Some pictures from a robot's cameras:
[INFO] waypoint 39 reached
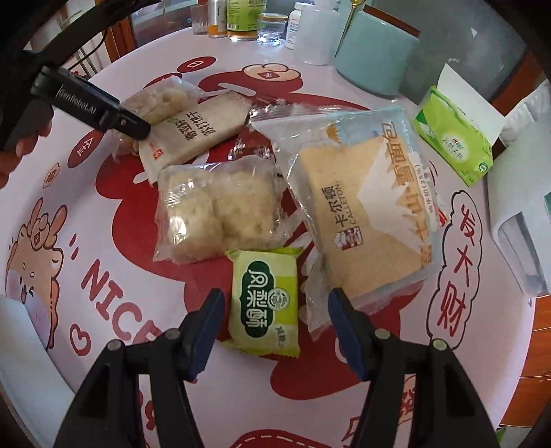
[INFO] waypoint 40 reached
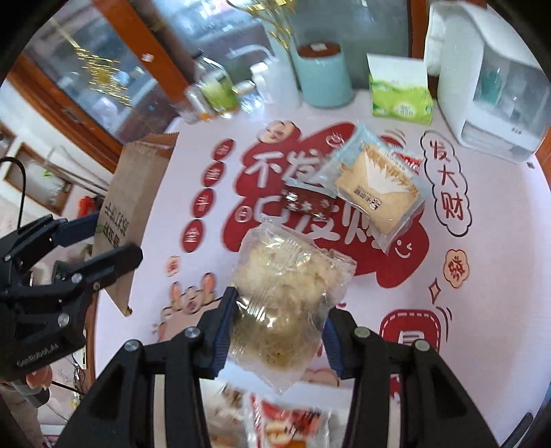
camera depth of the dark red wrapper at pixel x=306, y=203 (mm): 302
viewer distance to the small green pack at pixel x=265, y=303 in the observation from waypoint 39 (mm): 115
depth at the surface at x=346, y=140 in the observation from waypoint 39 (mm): 116
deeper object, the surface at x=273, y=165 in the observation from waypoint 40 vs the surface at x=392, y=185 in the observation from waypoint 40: surface at x=273, y=165 in the observation from waypoint 40
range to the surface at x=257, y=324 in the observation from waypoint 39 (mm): 111
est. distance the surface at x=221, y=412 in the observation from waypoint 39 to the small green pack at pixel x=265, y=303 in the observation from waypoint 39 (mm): 88
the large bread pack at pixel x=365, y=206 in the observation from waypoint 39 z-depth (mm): 112
